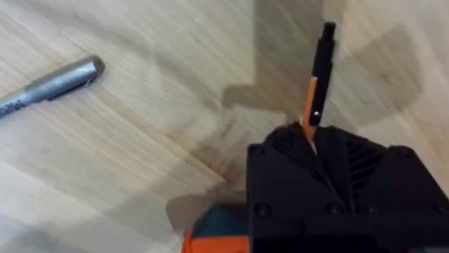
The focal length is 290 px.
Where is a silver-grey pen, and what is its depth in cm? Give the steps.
Position in the image: (77, 74)
Opposite edges: (41, 78), (50, 100)
Apparent span = √((50 − 41)² + (100 − 78)²) = 24 px
Physical span ≈ 1.4 cm
Depth = focal length × physical span / apparent span = 290 × 1.4 / 24 = 16.9 cm
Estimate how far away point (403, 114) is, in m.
0.23
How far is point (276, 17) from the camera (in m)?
0.18
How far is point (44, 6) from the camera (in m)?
0.16
